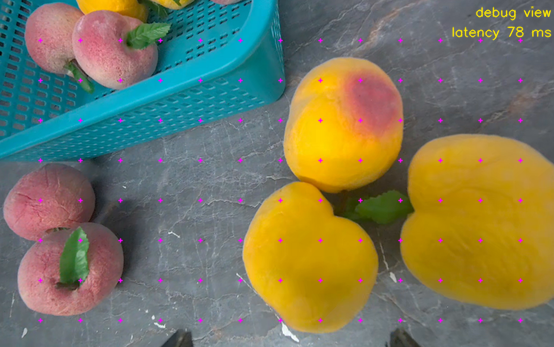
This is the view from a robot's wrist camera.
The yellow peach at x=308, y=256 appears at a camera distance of 14 cm.
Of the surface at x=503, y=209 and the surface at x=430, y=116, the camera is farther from the surface at x=430, y=116.
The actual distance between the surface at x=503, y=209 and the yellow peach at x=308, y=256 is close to 9 cm.
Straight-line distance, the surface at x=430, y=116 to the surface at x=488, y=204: 10 cm.
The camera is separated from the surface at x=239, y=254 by 23 cm.
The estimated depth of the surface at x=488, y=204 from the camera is 10 cm.
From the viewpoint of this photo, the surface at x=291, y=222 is 14 cm away.
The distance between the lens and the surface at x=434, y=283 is 12 cm.
